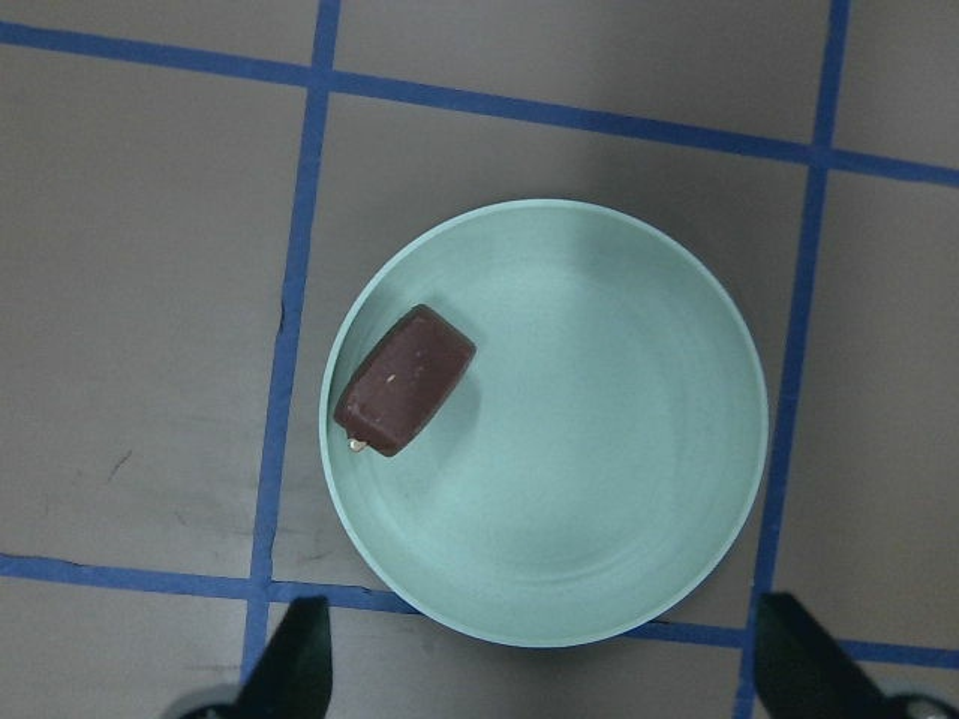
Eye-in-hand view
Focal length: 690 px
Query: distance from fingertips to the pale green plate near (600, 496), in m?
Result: The gap is 0.177m.
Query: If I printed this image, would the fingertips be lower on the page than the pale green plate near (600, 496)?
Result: Yes.
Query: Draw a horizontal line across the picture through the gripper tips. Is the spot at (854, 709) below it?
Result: Yes.
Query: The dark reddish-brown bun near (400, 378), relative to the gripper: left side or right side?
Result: Going by the photo, left.
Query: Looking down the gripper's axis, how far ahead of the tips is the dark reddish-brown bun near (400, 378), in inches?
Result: Roughly 5.0in.
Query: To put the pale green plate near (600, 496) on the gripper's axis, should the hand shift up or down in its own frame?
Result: Go down.
